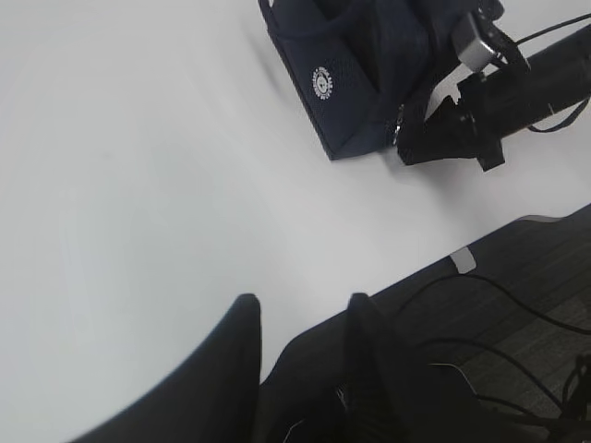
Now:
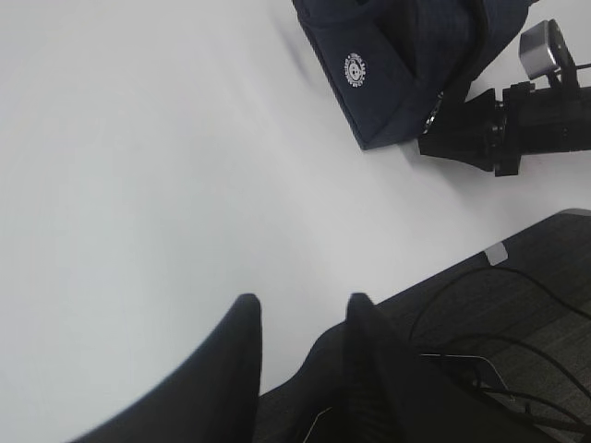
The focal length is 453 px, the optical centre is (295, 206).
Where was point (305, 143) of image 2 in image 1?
[275, 153]
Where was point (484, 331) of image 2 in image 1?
[455, 338]
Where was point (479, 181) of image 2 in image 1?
[443, 191]
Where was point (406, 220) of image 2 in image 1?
[373, 228]
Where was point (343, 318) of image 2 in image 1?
[312, 325]
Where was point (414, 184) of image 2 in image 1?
[380, 193]
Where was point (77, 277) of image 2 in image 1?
[42, 287]
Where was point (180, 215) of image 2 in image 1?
[149, 224]
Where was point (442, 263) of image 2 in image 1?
[408, 270]
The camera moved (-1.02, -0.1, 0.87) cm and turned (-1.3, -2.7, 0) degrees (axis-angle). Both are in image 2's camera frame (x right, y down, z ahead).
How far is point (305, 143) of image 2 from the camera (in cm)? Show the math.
Match in image 1: (275, 153)
Lens distortion: small
With the camera's turn undone = (275, 153) rotated by (1.3, 2.7, 0) degrees = (296, 143)
Shift in x = 296 - 305 = -9 px, too small to triangulate
Depth ~ 53.5 cm
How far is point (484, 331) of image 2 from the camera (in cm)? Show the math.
Match in image 1: (455, 338)
Lens distortion: small
With the camera's turn undone = (455, 338) rotated by (1.3, 2.7, 0) degrees = (478, 329)
Shift in x = 478 - 484 = -6 px, too small to triangulate
Depth ~ 119.0 cm
